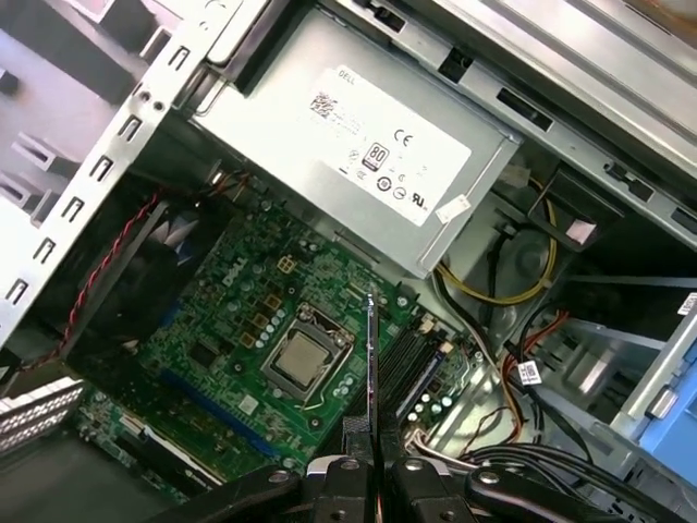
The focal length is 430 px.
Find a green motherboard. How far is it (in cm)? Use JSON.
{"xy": [253, 369], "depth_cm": 34.3}
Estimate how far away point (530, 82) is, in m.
0.181
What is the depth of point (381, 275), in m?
0.346
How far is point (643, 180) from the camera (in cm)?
18.6
